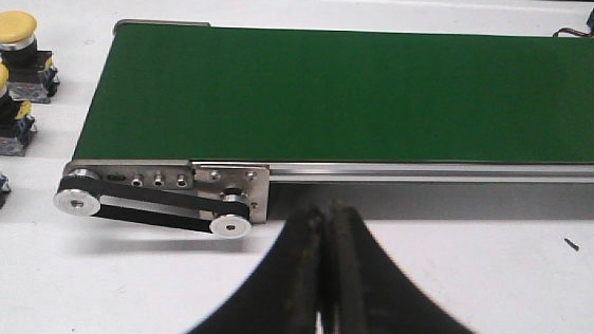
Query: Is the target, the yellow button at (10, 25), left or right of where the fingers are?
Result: left
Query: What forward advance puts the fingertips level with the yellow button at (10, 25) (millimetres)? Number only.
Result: 325
